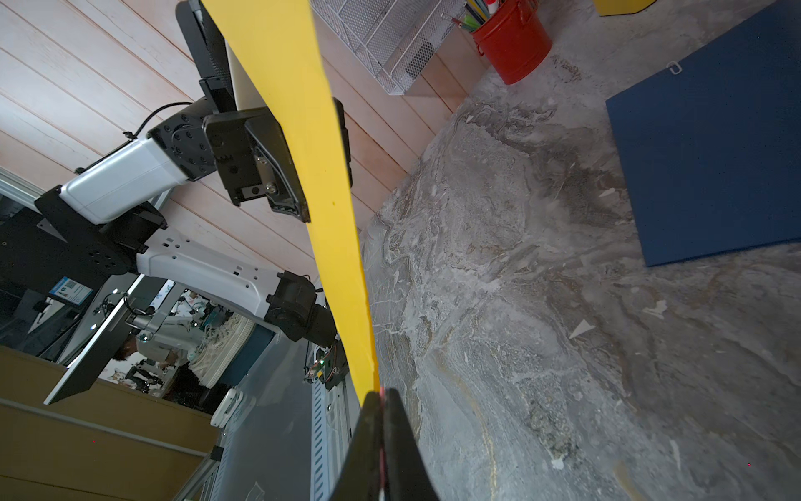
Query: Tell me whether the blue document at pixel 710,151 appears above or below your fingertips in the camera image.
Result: above
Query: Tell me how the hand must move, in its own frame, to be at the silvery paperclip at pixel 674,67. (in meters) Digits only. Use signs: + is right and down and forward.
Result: 0.299, -0.114, 0.277
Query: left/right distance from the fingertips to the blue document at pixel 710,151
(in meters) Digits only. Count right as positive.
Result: 0.275
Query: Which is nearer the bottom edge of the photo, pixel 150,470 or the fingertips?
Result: pixel 150,470
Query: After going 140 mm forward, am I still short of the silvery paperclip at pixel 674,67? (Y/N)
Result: Y
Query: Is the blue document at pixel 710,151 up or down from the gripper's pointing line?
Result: up
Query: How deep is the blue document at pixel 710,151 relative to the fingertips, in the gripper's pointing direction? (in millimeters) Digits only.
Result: 185
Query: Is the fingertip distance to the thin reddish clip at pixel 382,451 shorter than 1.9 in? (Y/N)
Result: Y
